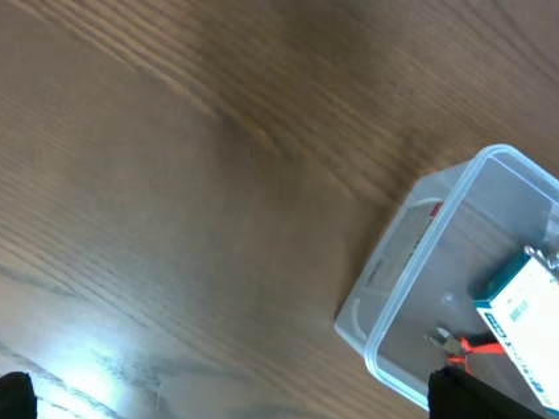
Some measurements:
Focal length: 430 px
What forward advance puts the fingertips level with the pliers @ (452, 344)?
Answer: 23.9cm.
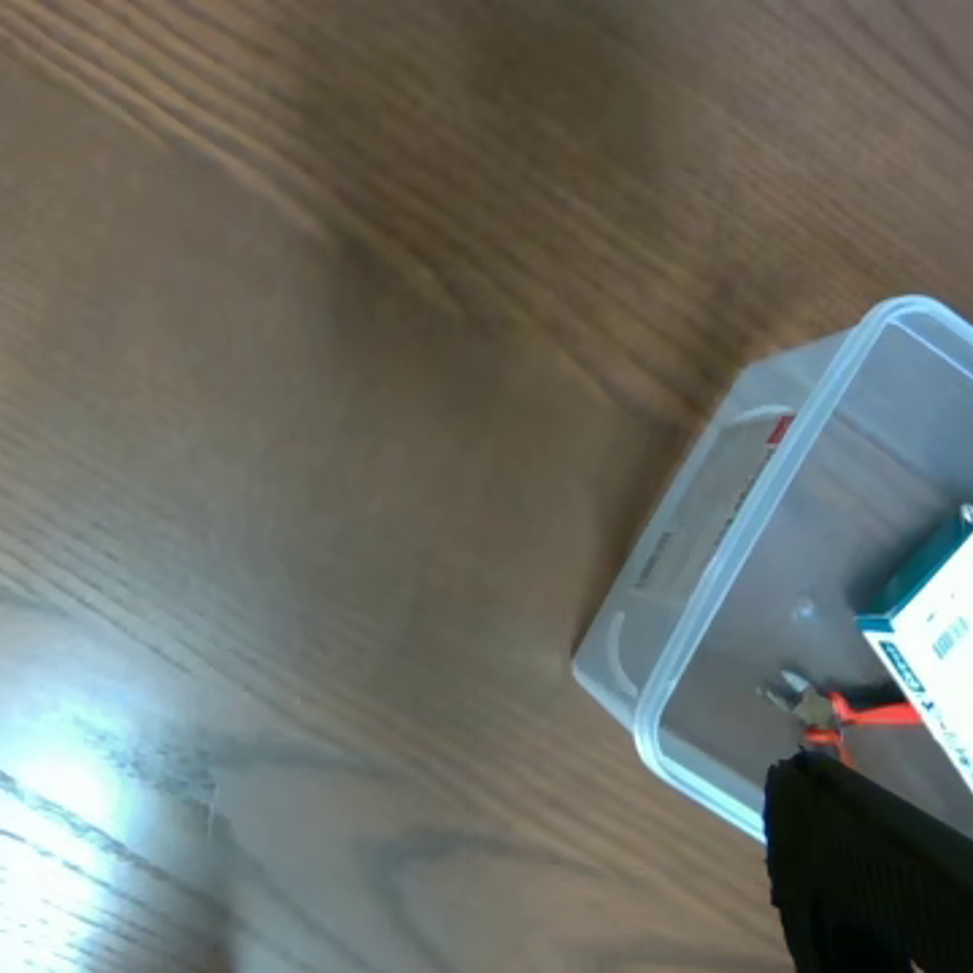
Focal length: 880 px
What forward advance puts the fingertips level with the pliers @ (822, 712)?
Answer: 23.8cm.
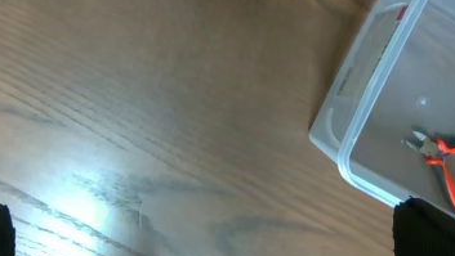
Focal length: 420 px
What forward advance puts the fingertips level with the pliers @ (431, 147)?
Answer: 24.5cm.
